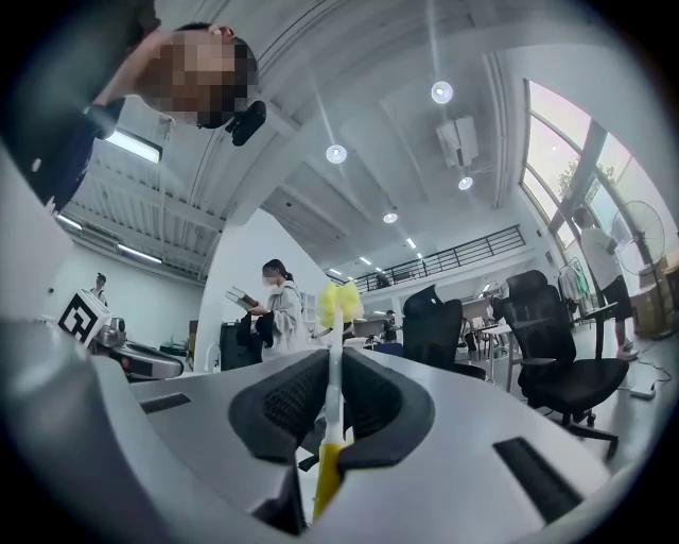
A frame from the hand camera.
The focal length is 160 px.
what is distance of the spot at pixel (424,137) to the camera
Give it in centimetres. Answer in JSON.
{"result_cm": 345.4}
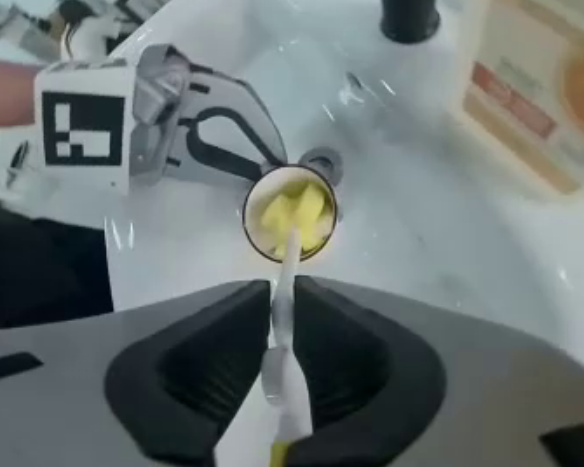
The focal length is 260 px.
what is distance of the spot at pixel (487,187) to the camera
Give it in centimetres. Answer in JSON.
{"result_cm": 14.0}
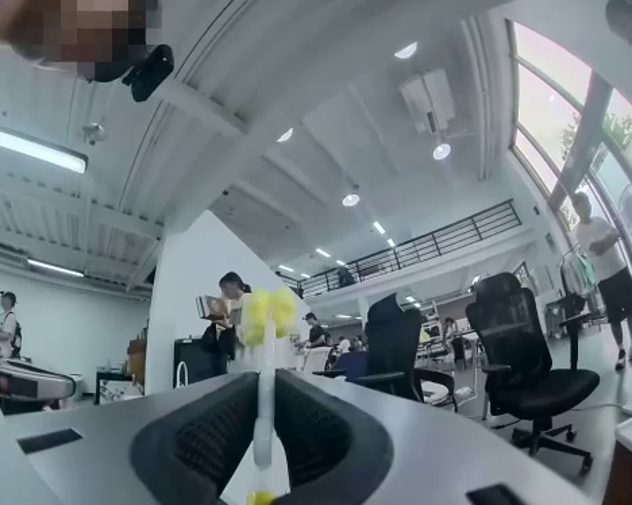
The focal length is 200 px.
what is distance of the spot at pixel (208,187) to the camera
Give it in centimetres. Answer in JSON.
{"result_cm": 168.4}
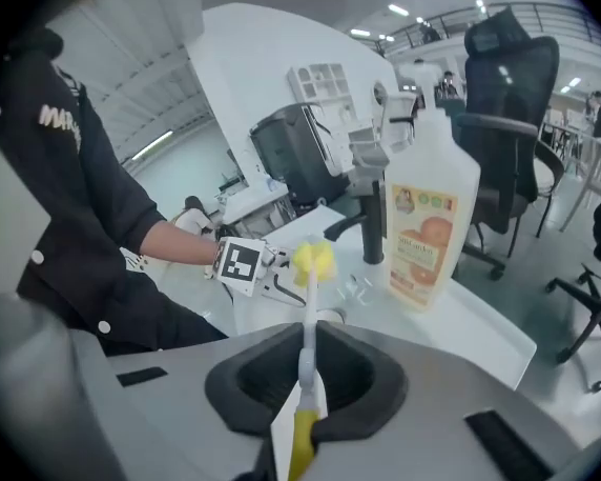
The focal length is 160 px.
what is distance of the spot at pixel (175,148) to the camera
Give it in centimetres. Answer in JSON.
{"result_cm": 369.8}
